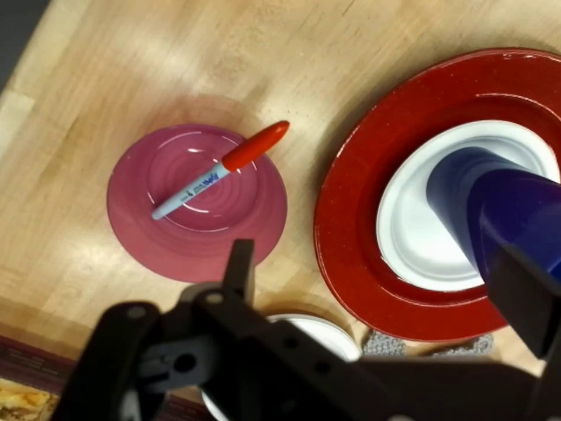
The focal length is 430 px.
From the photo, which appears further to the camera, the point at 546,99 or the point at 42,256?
the point at 42,256

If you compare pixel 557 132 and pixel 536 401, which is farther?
pixel 557 132

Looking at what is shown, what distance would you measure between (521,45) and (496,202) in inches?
5.05

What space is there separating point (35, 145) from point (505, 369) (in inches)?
12.38

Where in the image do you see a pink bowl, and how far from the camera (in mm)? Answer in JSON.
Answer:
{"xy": [189, 252], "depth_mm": 329}

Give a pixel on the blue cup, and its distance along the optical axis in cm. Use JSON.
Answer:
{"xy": [539, 204], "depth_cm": 23.7}

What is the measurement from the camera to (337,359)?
8.6 centimetres

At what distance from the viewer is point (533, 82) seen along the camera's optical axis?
295 millimetres

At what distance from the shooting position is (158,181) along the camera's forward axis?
1.047ft

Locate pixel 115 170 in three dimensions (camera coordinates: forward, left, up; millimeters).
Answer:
(274, 104, 25)

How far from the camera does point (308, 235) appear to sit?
357 millimetres

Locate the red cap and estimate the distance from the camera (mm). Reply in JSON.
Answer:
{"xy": [256, 147], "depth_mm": 254}

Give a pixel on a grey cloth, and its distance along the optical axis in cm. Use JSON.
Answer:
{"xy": [385, 344], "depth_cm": 40.5}

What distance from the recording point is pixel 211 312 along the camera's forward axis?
10.9 cm

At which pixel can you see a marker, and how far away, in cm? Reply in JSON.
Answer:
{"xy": [186, 196], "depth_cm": 29.9}

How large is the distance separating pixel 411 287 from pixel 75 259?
0.920 feet

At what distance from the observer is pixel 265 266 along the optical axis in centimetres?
36.7

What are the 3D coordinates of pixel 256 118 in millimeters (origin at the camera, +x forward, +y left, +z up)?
(308, 17, 66)

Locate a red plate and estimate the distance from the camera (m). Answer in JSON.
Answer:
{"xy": [355, 182], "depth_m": 0.317}

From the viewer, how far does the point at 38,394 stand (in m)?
0.38

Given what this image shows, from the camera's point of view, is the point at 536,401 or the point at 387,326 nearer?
the point at 536,401

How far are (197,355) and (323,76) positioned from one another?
23.5cm

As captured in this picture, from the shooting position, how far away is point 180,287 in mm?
368
